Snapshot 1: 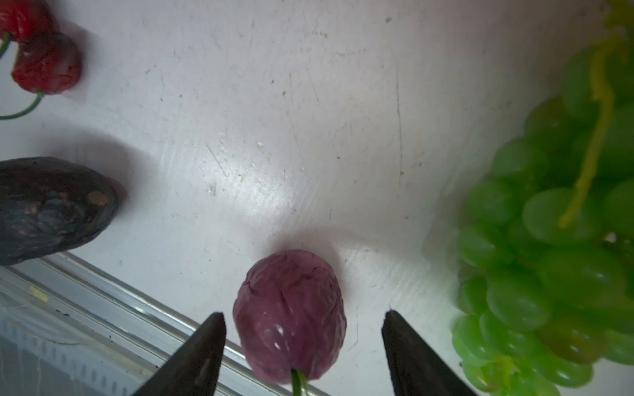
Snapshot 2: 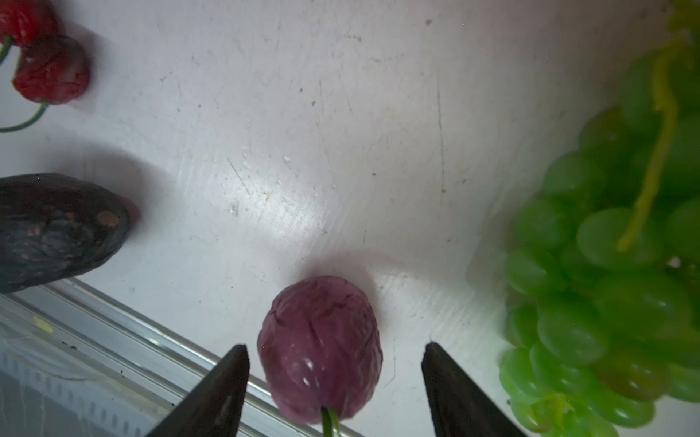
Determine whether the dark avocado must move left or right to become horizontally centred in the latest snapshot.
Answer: right
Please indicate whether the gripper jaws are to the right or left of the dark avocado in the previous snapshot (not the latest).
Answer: right
